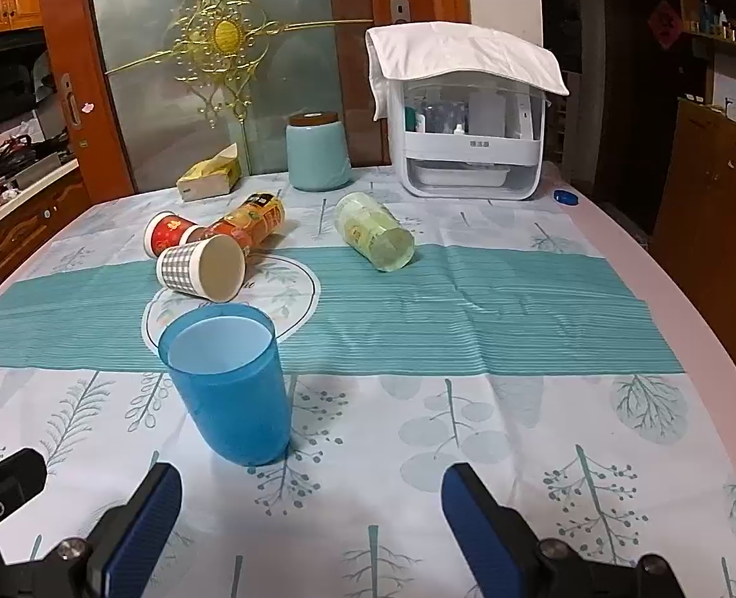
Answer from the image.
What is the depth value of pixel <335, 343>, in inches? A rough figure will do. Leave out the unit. 14
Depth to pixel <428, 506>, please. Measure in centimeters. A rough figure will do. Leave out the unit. 22
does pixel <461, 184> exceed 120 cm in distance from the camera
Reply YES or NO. NO
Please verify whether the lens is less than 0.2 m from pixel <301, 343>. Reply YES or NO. NO
